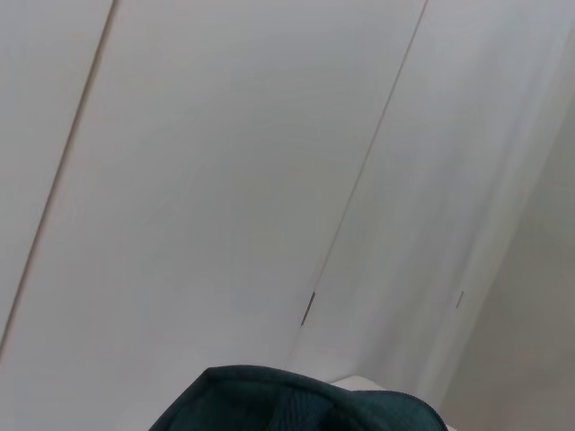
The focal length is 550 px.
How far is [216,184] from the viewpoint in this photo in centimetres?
43.3

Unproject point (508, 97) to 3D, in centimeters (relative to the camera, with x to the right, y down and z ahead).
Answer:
(41.2, -22.0, 100.4)

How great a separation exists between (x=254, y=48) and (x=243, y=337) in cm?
28.9

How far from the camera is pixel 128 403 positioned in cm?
44.8

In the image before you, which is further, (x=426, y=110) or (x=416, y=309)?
(x=416, y=309)

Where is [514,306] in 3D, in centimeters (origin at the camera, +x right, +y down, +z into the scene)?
(67.0, 25.5, 159.1)

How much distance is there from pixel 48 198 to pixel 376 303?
1.992 ft

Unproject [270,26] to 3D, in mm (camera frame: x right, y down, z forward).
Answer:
(-8, -146, 417)

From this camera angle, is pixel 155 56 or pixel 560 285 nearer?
pixel 155 56

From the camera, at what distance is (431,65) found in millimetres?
681

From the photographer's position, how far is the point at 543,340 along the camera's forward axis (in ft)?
5.060

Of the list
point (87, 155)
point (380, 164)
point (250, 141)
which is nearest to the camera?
point (87, 155)

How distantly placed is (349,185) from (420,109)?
0.542 feet

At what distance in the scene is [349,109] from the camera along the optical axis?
0.560 metres

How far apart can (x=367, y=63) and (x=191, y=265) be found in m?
0.274

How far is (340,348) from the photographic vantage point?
0.789 m

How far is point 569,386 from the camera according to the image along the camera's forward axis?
149.6cm

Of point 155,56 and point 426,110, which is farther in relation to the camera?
point 426,110

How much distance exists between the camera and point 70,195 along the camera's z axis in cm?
32.8

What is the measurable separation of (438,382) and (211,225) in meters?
1.219

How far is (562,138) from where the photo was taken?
1568 millimetres

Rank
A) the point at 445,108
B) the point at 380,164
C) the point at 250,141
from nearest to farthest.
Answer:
the point at 250,141 < the point at 380,164 < the point at 445,108

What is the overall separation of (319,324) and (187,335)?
0.844 ft
